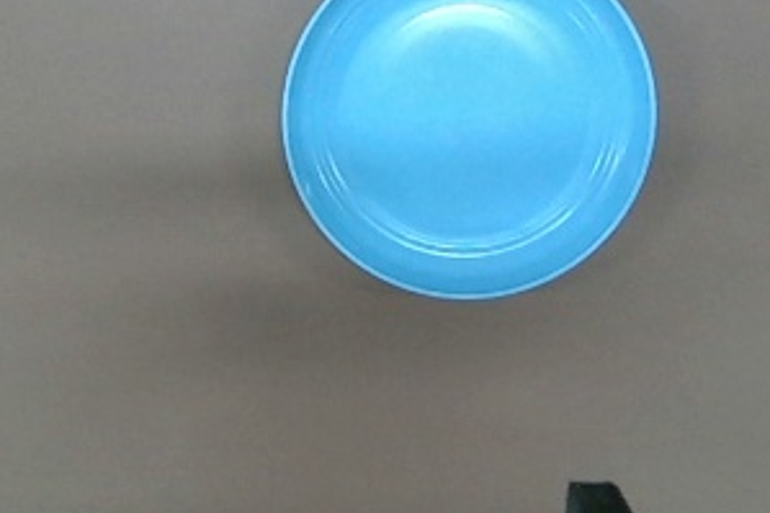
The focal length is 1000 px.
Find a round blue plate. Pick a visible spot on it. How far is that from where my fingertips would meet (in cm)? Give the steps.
Where the fingertips would meet: pixel (275, 505), depth: about 16.4 cm
Round blue plate: pixel (469, 88), depth: about 54.5 cm
Ahead = object depth - fingertip depth = 54.5 - 16.4 = 38.1 cm
Right of the fingertips: about 8.2 cm
Down from the fingertips: about -8.3 cm
Straight-line distance = sqrt(ahead^2 + right^2 + down^2) = sqrt(38.1^2 + 8.2^2 + (-8.3)^2) = 39.8 cm
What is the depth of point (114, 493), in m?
0.603
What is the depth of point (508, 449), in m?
0.587
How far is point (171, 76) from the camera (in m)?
0.557
